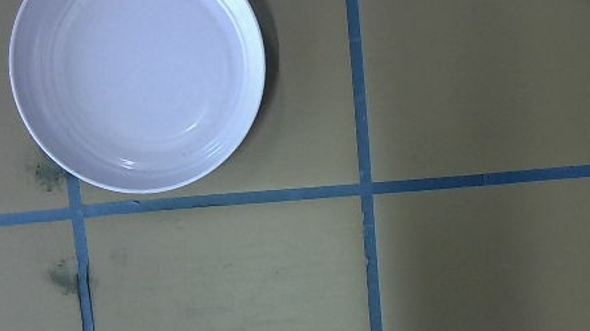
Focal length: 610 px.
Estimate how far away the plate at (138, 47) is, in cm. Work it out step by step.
Actual size ≈ 19.6 cm
Edges: (9, 63), (263, 63)
Size in pixels = 263 - 9 = 254 px
Depth = focal length * actual size / size in pixels = 610 * 19.6 / 254 = 47.1 cm
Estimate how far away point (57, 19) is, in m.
0.485
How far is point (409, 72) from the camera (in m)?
0.500
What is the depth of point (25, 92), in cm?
48.0
